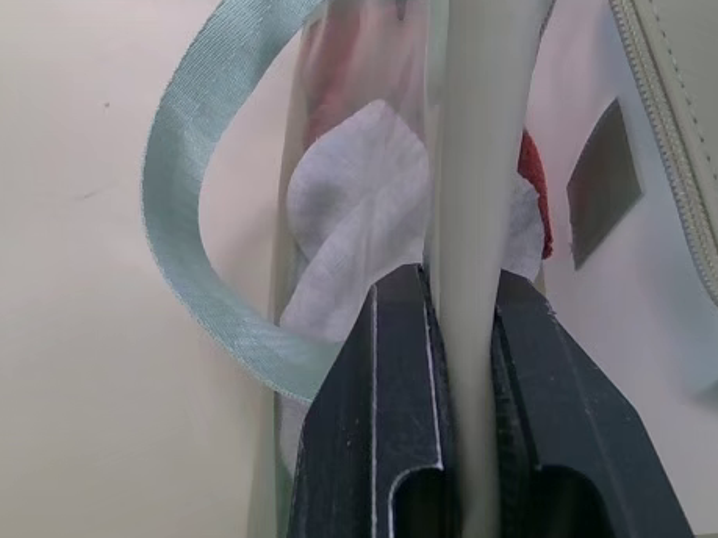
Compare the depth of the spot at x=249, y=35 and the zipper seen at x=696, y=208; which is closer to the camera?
zipper seen at x=696, y=208
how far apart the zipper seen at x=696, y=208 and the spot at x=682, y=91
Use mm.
20
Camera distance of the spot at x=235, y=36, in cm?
13.3
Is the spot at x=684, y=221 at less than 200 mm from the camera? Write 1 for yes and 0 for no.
1
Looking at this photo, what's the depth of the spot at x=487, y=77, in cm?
7.2
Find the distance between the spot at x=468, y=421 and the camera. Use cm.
6.5
